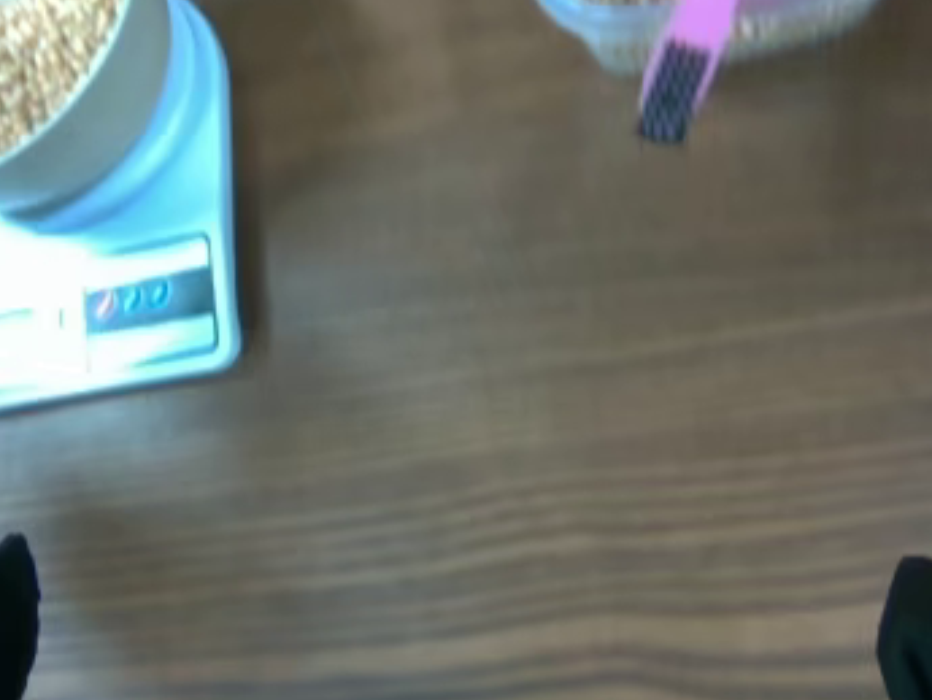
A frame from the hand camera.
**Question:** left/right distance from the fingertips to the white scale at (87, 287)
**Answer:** Something like 178 mm left.

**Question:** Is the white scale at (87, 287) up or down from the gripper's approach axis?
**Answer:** Shift down.

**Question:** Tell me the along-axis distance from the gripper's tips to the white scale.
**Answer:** Around 298 mm forward.

